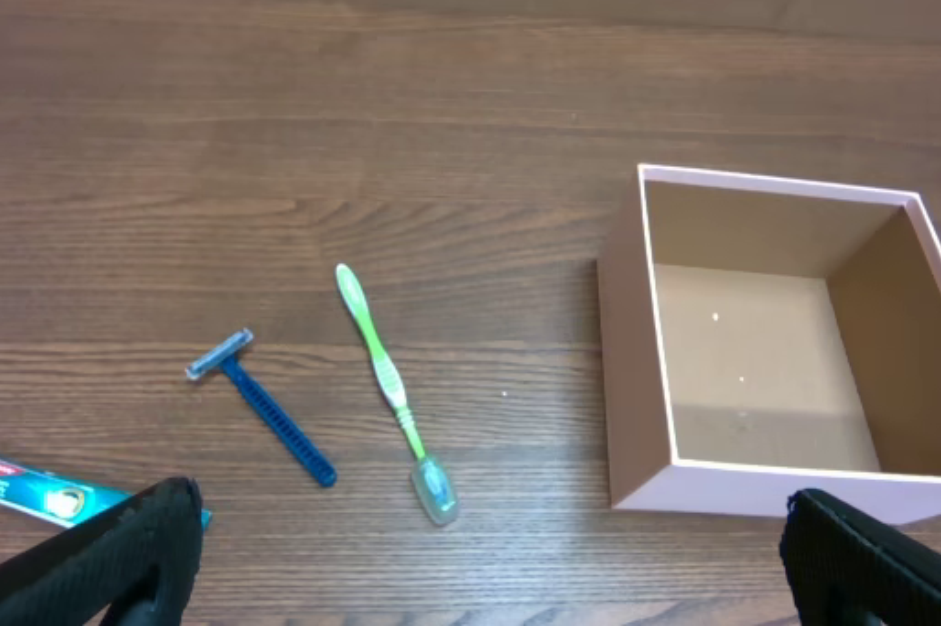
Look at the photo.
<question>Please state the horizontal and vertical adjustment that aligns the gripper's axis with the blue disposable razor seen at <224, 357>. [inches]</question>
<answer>Move 6.7in to the left and 4.8in down.</answer>
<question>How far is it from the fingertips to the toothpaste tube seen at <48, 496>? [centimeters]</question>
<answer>32.5cm from the fingertips.</answer>
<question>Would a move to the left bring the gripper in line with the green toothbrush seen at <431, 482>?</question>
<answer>Yes.</answer>
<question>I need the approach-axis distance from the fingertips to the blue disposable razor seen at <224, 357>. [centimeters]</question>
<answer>About 24.3cm, forward only.</answer>
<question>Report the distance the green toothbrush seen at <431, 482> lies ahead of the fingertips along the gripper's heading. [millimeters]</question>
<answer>Roughly 187mm.</answer>
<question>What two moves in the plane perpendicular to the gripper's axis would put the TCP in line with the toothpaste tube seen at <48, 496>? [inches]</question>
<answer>It's 9.3in to the left and 6.2in down.</answer>
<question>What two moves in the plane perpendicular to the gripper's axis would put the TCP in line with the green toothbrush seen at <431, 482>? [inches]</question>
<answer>Shift 1.5in to the left and 6.7in down.</answer>
